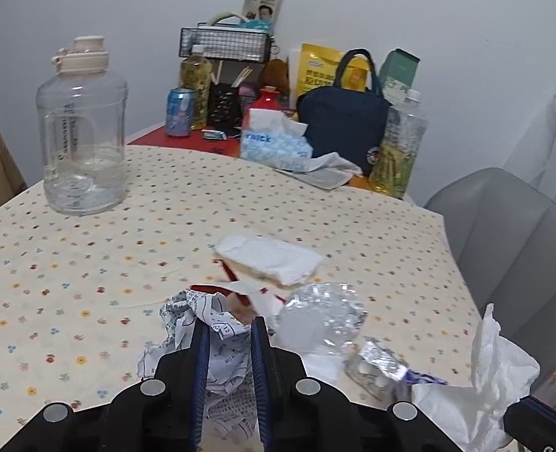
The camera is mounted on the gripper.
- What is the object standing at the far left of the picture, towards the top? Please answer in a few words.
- A large clear jug
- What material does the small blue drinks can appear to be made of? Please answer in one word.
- Metal
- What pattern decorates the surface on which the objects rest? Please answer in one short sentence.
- The surface is cream-coloured with a pattern of small scattered flowers.
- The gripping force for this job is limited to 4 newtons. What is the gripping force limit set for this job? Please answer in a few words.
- 4 newtons
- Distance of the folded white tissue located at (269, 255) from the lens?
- 326 mm.
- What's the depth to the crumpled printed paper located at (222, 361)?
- 116 mm.
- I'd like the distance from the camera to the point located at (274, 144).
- 605 mm.
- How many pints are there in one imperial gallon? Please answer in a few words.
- Eight pints
